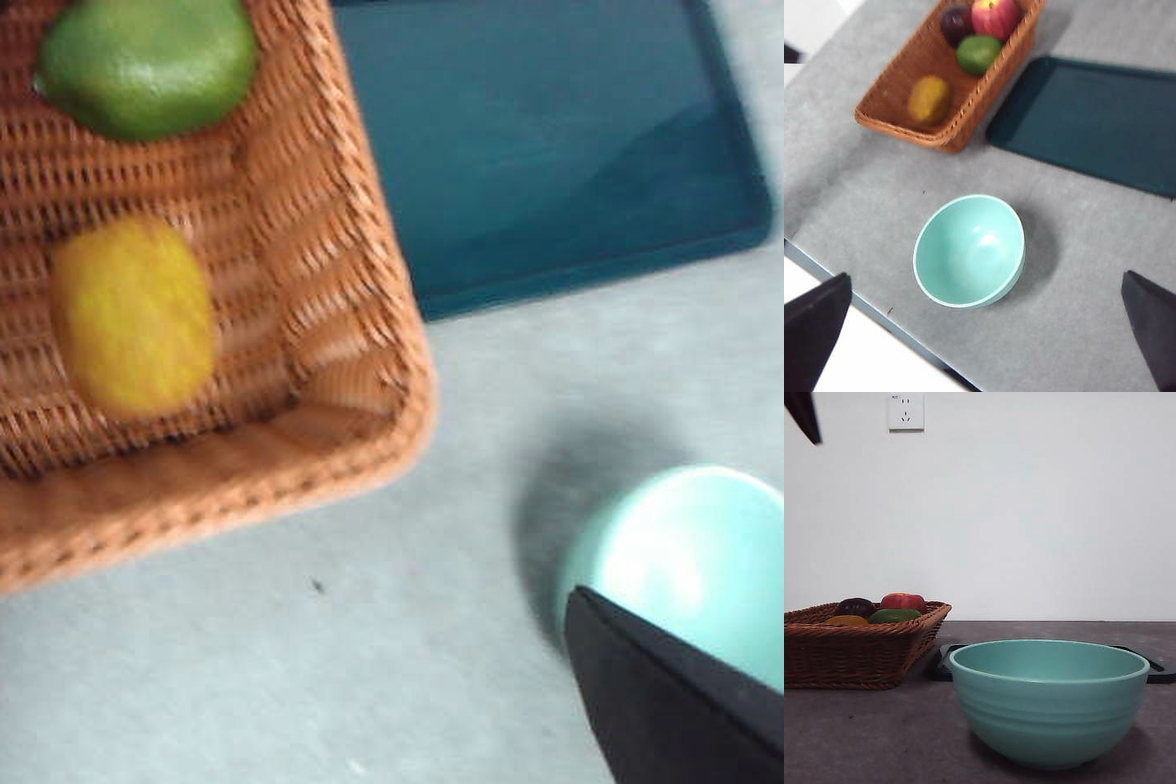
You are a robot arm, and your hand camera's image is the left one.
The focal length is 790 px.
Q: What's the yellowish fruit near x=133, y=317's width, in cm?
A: 5.4cm
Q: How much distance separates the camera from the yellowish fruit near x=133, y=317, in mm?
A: 268mm
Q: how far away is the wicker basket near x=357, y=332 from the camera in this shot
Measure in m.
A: 0.297m
